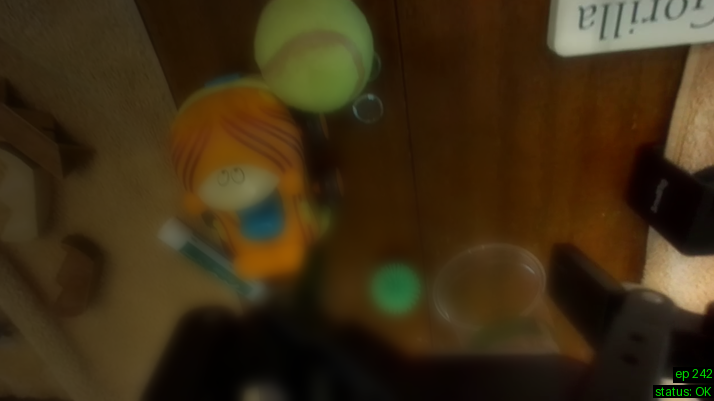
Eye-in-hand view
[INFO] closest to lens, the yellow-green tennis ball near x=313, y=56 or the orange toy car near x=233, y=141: The yellow-green tennis ball.
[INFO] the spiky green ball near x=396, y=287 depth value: 32.5 centimetres.
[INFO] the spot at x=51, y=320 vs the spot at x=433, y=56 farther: The spot at x=51, y=320.
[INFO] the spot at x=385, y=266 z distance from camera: 32.7 centimetres.
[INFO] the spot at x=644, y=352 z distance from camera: 8.6 centimetres.
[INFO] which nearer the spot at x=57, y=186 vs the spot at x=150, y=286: The spot at x=57, y=186.
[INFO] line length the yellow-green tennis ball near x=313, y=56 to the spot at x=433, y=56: 9.5 centimetres.
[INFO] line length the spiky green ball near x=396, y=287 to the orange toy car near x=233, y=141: 17.2 centimetres.
